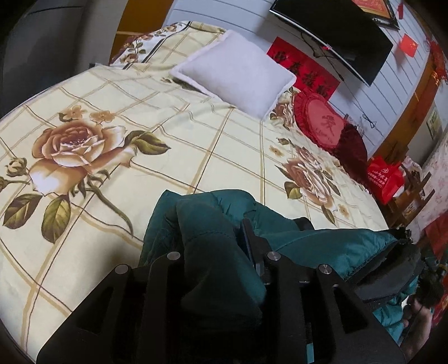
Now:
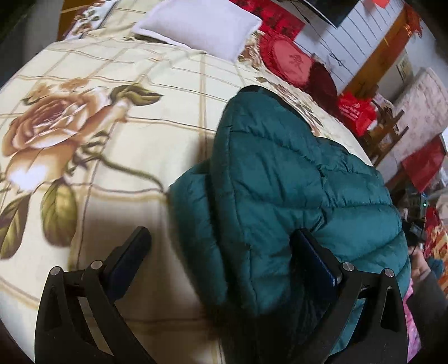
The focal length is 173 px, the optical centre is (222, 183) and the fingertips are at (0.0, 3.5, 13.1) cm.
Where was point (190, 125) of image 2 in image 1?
[183, 182]
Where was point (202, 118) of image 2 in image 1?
[197, 177]
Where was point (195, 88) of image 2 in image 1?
[205, 145]
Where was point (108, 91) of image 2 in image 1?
[125, 133]
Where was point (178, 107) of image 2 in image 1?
[178, 163]
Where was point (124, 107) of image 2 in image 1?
[130, 154]
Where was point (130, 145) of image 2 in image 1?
[124, 188]
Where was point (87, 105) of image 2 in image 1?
[105, 141]
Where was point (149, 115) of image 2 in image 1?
[149, 165]
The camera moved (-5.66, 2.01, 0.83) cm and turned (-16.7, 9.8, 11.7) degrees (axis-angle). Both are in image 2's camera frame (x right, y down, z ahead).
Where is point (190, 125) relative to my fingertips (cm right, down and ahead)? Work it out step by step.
Match in image 1: (183, 182)
Lens distortion: small
Without the rotation = (183, 182) rotated by (16.7, -9.8, -11.7) degrees = (143, 141)
Parallax in x = 143 − 190 = -47 px
Pixels from centre = 143 − 222 = -79 px
Depth = (focal length × move right − pixels from centre × move ahead) ÷ parallax = (173 × (-5.66) − (-79) × 0.83) ÷ (-47) = (-979.18 − (-65.57)) ÷ (-47) = -913.61 ÷ (-47) = 19.4 cm
Right of the camera ≈ -3.7 cm
Down from the camera ≈ -6.8 cm
From the fingertips = (right, down, depth) − fingertips = (-3.7, -6.8, 19.4) − (0.0, 3.5, 13.1) = (-3.7, -10.3, 6.3) cm
Is that point where the fingertips would close? no
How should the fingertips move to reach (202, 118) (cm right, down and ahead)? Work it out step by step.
Match in image 1: (197, 177)
Lens distortion: small
Without the rotation = (197, 177) rotated by (16.7, -9.8, -11.7) degrees = (157, 132)
Parallax in x = 157 − 202 = -45 px
Pixels from centre = 157 − 222 = -65 px
Depth = (focal length × move right − pixels from centre × move ahead) ÷ parallax = (173 × (-5.66) − (-65) × 0.83) ÷ (-45) = (-979.18 − (-53.95)) ÷ (-45) = -925.23 ÷ (-45) = 20.6 cm
Right of the camera ≈ -2.5 cm
Down from the camera ≈ -8.1 cm
From the fingertips = (right, down, depth) − fingertips = (-2.5, -8.1, 20.6) − (0.0, 3.5, 13.1) = (-2.5, -11.6, 7.5) cm
Is that point where the fingertips would close? no
